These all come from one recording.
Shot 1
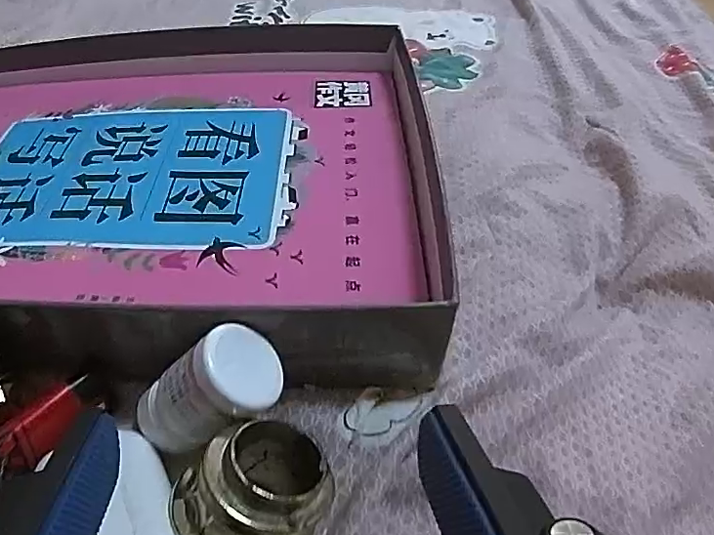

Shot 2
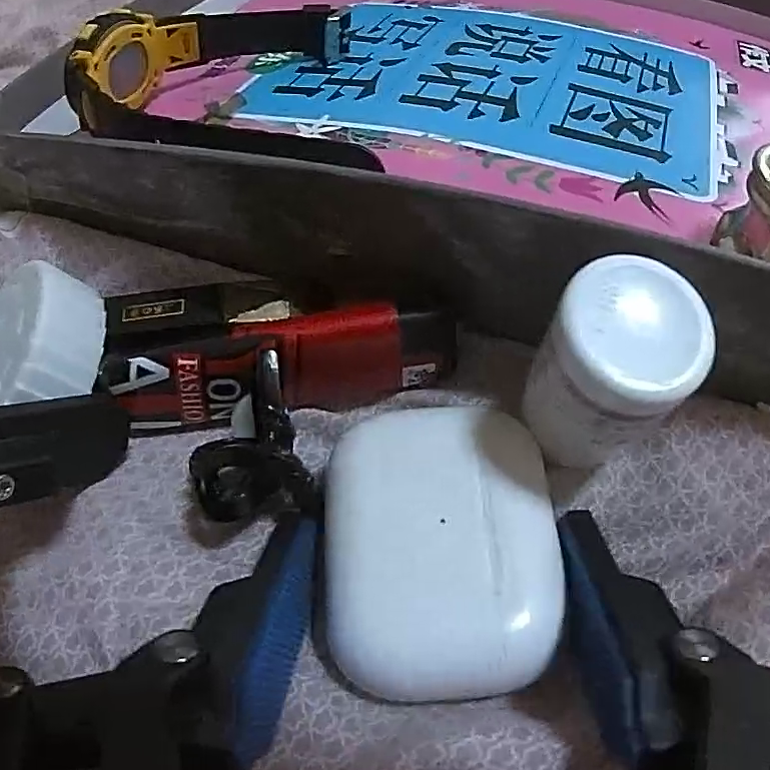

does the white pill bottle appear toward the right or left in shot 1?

left

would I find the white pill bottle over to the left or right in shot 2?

right

